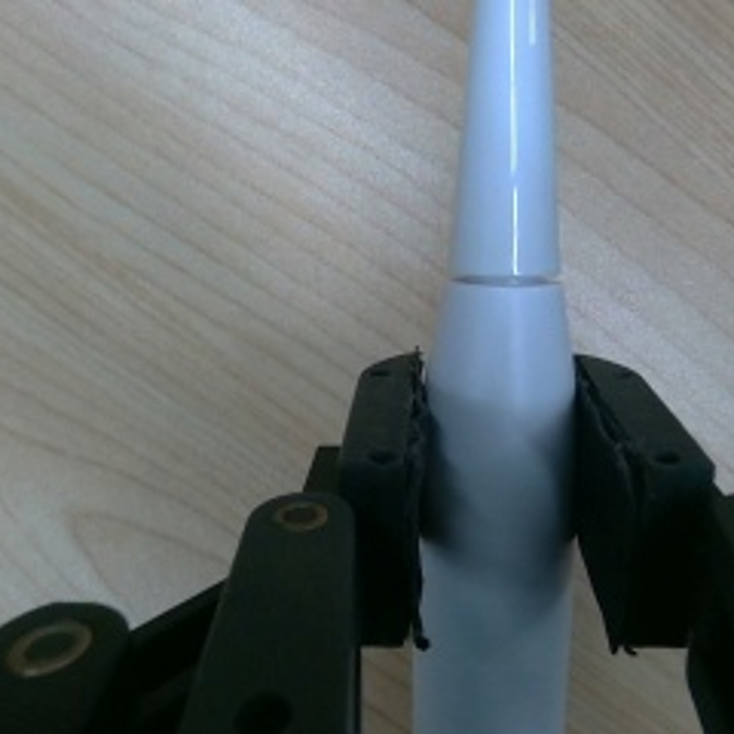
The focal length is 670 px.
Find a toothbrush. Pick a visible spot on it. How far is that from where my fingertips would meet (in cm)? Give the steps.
Where the fingertips would meet: at (488, 417), depth: about 11.2 cm
Toothbrush: at (496, 512), depth: about 9.0 cm
Forward = object depth - fingertip depth = 9.0 - 11.2 = -2.2 cm
Right of the fingertips: about -0.1 cm
Down from the fingertips: about 1.1 cm
Total distance = sqrt(forward^2 + right^2 + down^2) = sqrt((-2.2)^2 + (-0.1)^2 + 1.1^2) = 2.5 cm
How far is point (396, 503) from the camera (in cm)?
7.6
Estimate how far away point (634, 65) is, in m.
0.13
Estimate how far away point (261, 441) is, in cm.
13.1
